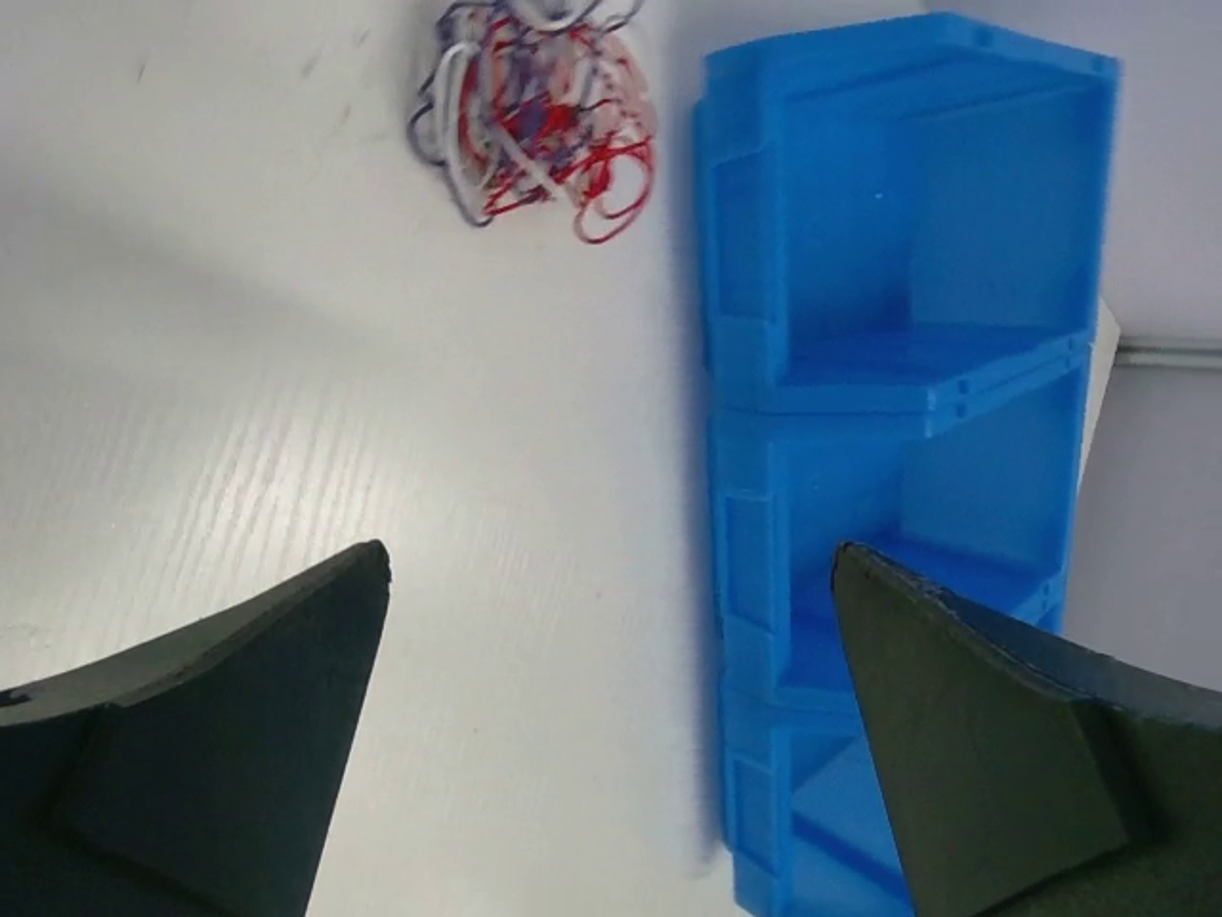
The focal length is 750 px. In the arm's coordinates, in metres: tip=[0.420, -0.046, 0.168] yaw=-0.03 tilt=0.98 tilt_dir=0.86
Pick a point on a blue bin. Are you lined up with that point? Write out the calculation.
Blue bin: pixel (902, 172)
Spot straight below the gripper: (312, 461)
Error right in the image ≈ 0.367 m
Error up in the image ≈ 0.141 m
Image right, in the arm's axes = (cos(yaw), sin(yaw)) = (cos(-0.03), sin(-0.03)) = (1.000, -0.030)
Image up, in the arm's axes = (-sin(yaw), cos(yaw)) = (0.030, 1.000)
Move = error right × image right + error up × image up = 0.367 × (1.000, -0.030) + 0.141 × (0.030, 1.000) = (0.371, 0.130) m
Target = tip + move = (0.420, -0.046) + (0.371, 0.130) = (0.791, 0.084) m
Distance to move = √(0.371² + 0.130²) = 0.393 m
Lined up (within 0.02 m)? 0.393 ≥ 0.02, so no
